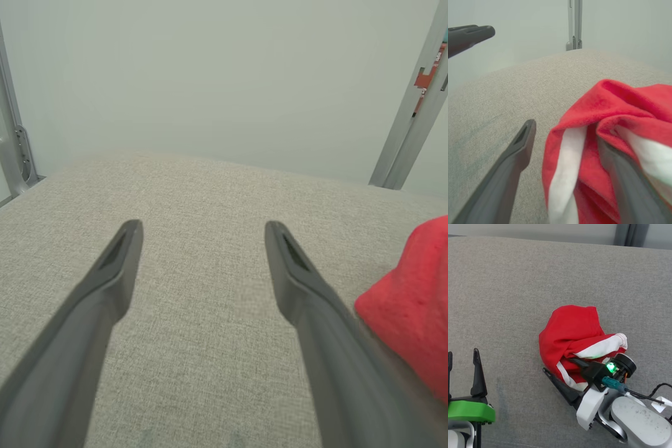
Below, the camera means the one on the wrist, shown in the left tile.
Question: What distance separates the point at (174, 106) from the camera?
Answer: ~72.7 centimetres.

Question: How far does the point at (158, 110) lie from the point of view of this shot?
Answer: ~74.1 centimetres.

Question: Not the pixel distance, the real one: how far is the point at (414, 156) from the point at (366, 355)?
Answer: ~77.3 centimetres.

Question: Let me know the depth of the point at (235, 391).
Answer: ~19.0 centimetres.

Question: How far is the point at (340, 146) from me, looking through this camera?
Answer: ~72.1 centimetres.

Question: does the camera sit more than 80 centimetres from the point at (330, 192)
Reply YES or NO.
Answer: NO.

